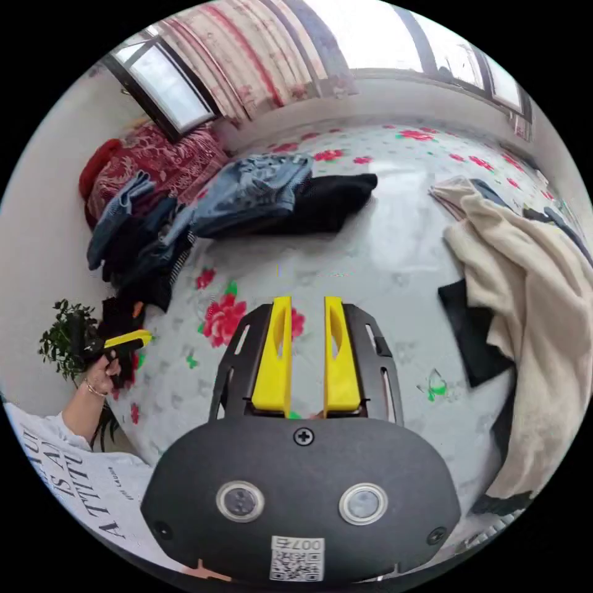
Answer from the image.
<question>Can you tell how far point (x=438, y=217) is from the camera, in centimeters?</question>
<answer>29.6 centimeters</answer>
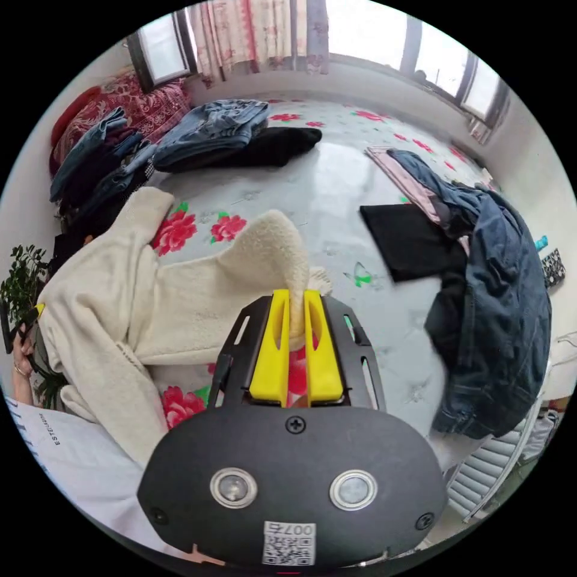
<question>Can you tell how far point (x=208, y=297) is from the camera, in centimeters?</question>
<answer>25.8 centimeters</answer>
